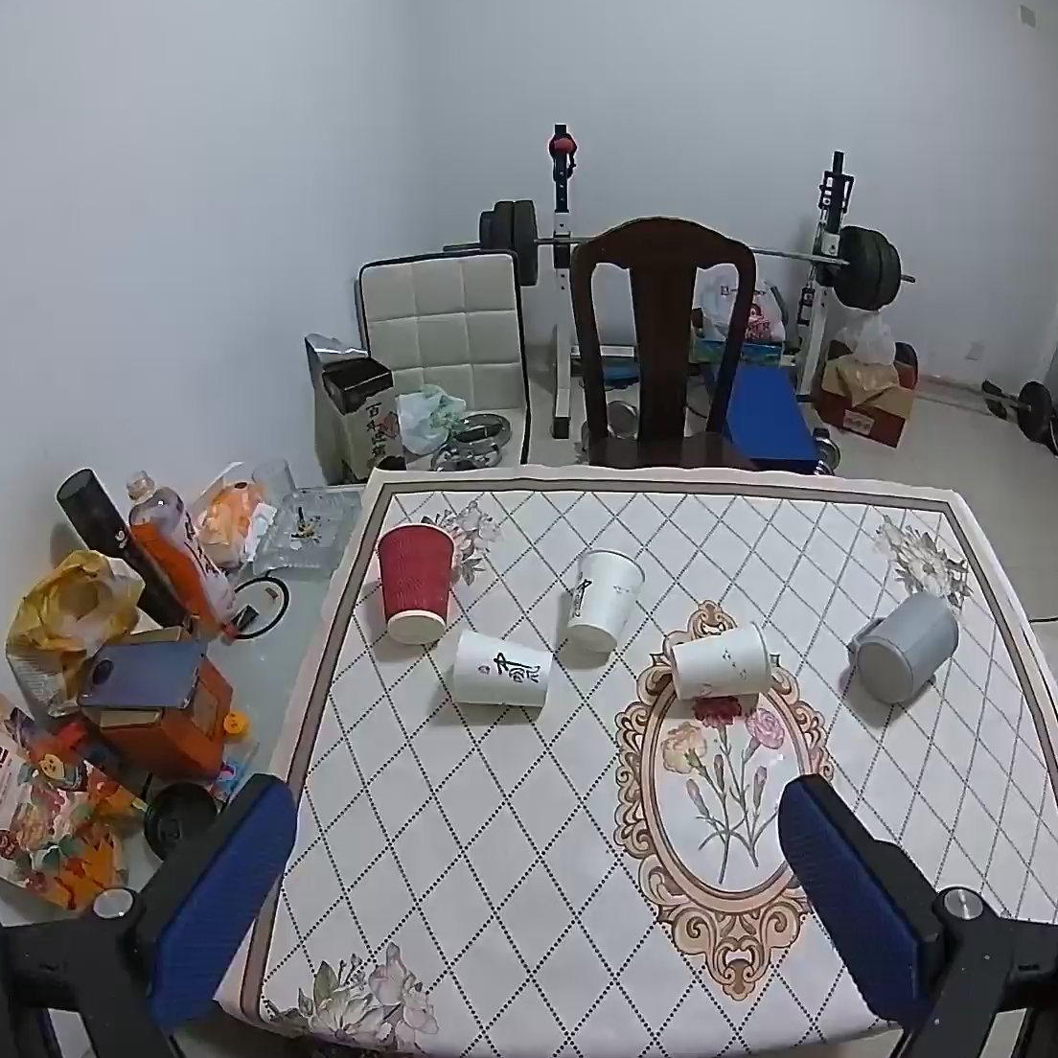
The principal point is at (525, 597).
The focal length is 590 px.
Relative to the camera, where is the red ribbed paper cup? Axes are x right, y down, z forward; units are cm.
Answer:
(-11.8, -2.5, 59.5)
